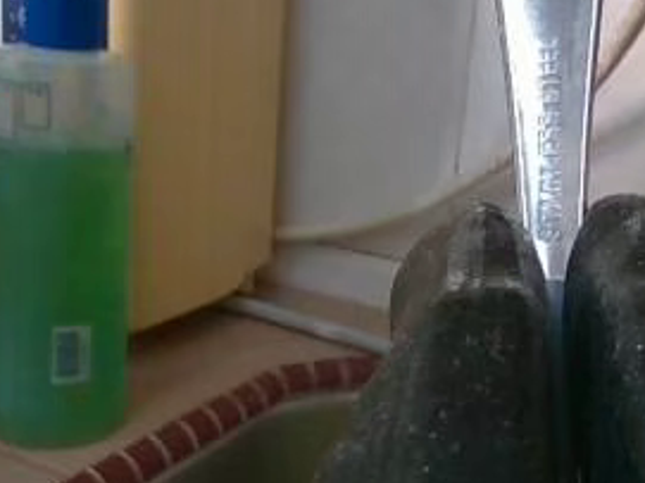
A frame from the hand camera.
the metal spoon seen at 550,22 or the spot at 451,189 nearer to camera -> The metal spoon seen at 550,22.
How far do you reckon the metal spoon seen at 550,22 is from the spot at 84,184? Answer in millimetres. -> 333 mm.
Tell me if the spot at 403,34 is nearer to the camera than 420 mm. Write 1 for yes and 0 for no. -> 0
